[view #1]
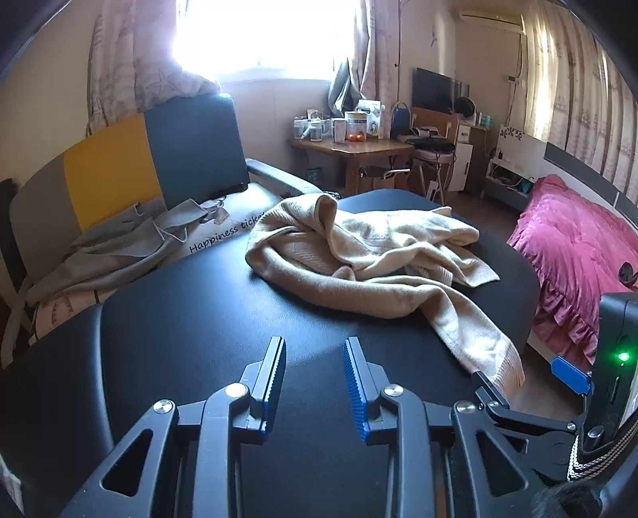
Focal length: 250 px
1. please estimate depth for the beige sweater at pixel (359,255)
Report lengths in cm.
about 42.3 cm
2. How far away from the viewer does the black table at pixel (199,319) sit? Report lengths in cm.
about 35.8 cm
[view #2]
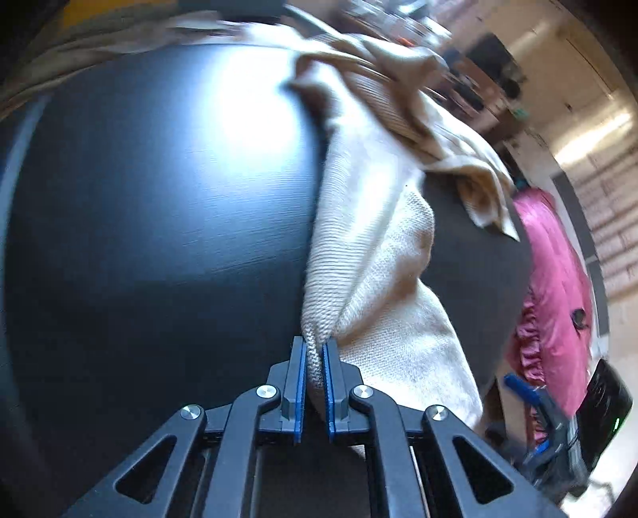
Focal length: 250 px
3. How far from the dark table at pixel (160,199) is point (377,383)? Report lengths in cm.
about 18.5 cm
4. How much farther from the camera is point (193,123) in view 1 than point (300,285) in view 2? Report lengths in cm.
61.9 cm
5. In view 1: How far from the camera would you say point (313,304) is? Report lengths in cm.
about 38.1 cm
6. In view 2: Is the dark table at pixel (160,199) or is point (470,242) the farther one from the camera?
point (470,242)
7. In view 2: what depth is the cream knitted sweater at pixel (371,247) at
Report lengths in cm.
about 15.4 cm
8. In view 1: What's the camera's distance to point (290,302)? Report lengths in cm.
about 38.5 cm
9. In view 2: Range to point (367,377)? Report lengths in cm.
about 13.9 cm
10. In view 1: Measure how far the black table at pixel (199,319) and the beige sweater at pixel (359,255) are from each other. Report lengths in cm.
about 29.0 cm
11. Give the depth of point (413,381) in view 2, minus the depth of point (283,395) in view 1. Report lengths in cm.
-11.3 cm
